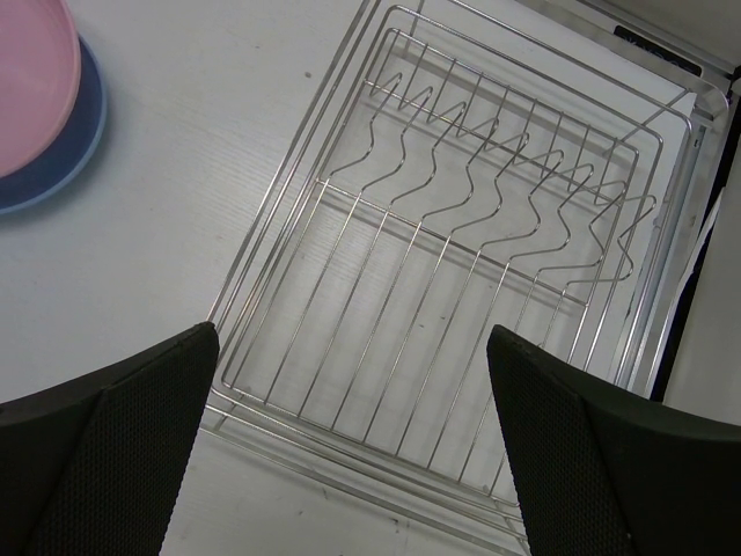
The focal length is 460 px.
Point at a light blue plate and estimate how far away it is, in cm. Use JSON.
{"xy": [63, 161], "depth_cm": 38.1}
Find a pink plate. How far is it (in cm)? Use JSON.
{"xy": [39, 45], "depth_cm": 41.0}
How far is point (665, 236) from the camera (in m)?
0.47
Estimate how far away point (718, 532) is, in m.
0.06
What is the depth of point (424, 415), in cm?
41.6
